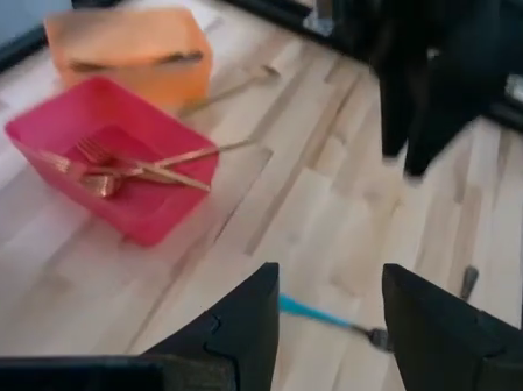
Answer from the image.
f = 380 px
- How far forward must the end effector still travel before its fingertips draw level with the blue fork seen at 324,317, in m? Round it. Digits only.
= 0.24
